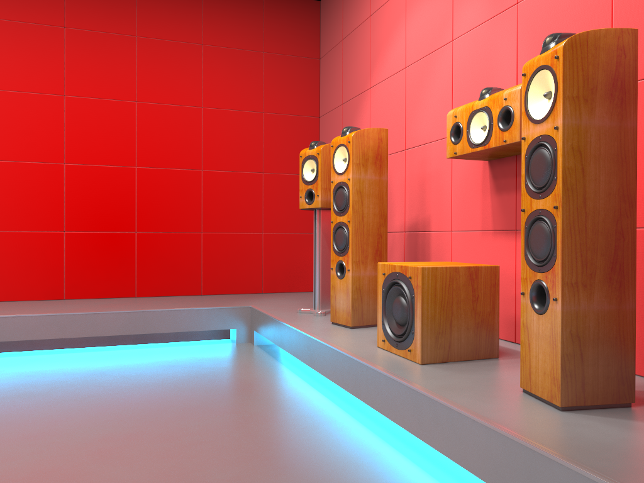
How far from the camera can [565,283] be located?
58.9 inches

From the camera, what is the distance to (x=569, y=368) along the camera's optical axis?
1.50m

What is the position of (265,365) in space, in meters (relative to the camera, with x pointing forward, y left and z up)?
(3.11, 0.32, -0.69)

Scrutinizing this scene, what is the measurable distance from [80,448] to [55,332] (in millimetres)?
1679

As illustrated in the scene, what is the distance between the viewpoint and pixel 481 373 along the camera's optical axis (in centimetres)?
192

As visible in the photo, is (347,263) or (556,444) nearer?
(556,444)

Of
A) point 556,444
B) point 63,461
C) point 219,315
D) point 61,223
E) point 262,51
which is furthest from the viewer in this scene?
point 262,51

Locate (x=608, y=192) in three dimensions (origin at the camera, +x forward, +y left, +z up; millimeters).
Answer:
(1516, -779, 134)

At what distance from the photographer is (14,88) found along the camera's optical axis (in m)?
3.98

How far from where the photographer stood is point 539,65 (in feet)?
5.23

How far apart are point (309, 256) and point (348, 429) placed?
276 cm

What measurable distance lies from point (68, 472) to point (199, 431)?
48cm

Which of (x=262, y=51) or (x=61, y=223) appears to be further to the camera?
(x=262, y=51)

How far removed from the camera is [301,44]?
15.5 feet

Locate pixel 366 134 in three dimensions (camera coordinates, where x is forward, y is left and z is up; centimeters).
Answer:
(287, -23, 55)

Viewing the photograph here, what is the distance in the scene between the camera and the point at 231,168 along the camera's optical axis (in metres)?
4.53

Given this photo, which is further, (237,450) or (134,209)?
(134,209)

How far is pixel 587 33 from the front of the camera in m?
1.50

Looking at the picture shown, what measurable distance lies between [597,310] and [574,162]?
15.9 inches

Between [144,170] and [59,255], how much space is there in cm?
88

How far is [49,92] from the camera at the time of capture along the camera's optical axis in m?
4.06

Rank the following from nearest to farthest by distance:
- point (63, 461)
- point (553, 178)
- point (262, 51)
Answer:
point (553, 178) < point (63, 461) < point (262, 51)

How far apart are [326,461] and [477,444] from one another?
55cm
